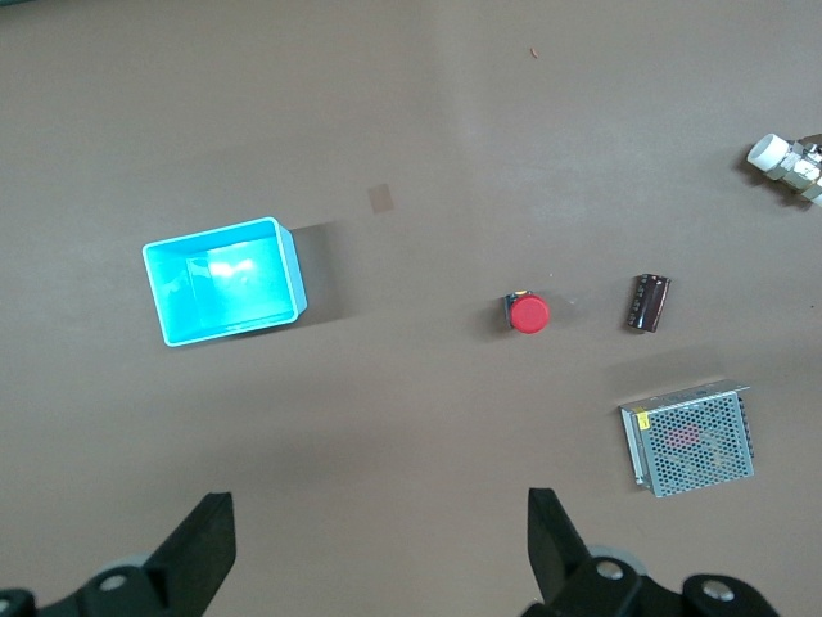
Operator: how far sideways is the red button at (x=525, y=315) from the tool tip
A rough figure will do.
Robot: Right by 12 centimetres
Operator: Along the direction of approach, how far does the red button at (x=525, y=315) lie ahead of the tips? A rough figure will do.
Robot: 33 centimetres
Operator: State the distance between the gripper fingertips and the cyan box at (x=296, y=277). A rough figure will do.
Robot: 41 centimetres
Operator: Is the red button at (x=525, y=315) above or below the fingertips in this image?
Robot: Above
